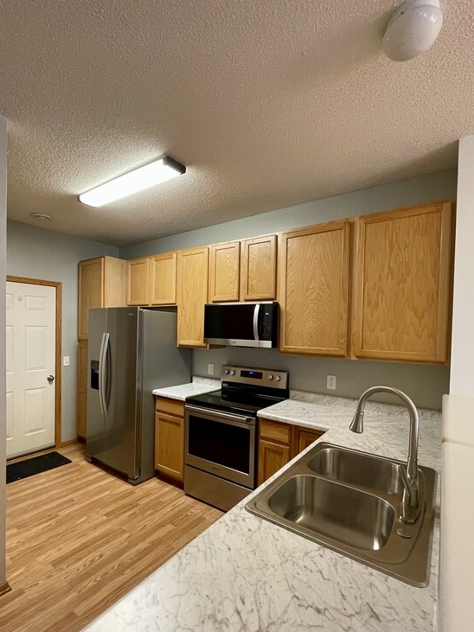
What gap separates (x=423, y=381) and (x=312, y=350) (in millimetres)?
801

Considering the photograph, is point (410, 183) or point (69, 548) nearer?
point (69, 548)

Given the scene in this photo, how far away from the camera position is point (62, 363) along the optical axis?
12.6 feet

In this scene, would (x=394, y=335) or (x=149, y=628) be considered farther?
(x=394, y=335)

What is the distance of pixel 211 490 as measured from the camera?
2657 millimetres

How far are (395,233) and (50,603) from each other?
301 cm

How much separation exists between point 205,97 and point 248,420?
2036mm

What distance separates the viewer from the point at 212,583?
0.73m

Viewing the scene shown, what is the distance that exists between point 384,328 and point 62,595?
2.53 meters

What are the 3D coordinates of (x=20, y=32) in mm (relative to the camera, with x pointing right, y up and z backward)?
(-810, 1051, -1237)

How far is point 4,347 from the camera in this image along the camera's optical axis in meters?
1.72

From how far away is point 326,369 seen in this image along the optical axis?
2.75m

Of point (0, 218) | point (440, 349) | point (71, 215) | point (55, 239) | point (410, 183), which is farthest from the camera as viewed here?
point (55, 239)

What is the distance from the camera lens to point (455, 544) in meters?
0.38

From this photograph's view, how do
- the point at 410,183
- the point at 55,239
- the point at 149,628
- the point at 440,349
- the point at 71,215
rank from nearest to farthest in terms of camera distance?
the point at 149,628
the point at 440,349
the point at 410,183
the point at 71,215
the point at 55,239

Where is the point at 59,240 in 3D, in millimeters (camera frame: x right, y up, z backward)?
(-2124, 885, -3816)

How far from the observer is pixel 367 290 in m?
2.29

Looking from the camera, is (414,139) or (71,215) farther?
(71,215)

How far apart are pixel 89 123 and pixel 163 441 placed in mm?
2619

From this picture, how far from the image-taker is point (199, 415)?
2.76m

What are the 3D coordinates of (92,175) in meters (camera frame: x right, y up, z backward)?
(-1.04, 1.01, -2.35)

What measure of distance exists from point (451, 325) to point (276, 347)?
1.18m

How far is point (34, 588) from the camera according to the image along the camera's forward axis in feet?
5.61
